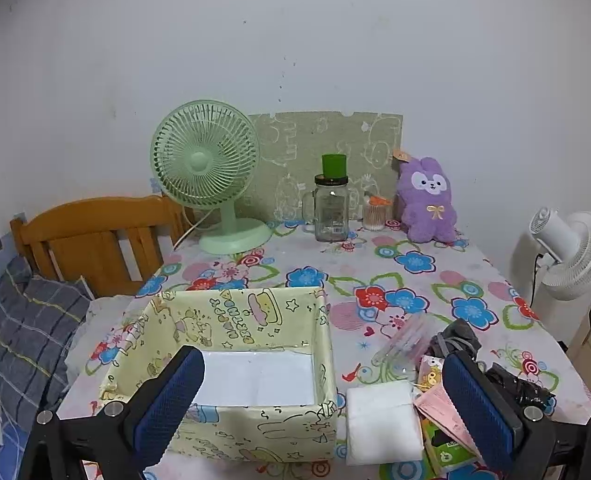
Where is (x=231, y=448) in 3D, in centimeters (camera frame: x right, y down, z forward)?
(-5.8, 16.9, 18.7)

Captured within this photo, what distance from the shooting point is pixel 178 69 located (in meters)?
0.606

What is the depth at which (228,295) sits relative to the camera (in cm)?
30.1

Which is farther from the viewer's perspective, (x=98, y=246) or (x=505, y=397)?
(x=98, y=246)

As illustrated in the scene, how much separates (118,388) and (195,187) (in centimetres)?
39.0

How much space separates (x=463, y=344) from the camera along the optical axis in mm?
265

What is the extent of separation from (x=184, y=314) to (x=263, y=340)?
9.7 centimetres

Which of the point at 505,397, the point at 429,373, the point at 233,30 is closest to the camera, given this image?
the point at 505,397

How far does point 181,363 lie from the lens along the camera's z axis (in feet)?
0.304

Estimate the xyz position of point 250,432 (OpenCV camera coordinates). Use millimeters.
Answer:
(-36, 137, 172)

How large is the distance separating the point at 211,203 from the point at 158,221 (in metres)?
0.304

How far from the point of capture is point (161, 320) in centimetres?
29.2

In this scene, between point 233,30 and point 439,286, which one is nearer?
point 439,286

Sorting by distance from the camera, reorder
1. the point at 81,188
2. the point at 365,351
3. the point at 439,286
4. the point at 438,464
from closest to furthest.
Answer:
the point at 438,464, the point at 365,351, the point at 439,286, the point at 81,188

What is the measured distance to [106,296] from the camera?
2.861 ft

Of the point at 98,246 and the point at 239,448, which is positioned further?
the point at 98,246

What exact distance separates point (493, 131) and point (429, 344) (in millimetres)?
651

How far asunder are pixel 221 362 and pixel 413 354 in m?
0.232

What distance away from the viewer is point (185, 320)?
31.2 cm

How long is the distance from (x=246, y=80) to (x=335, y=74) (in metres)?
0.214

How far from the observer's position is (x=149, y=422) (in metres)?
0.062

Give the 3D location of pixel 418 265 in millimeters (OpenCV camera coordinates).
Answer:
(232, 46, 509)

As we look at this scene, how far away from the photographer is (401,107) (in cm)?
62.1
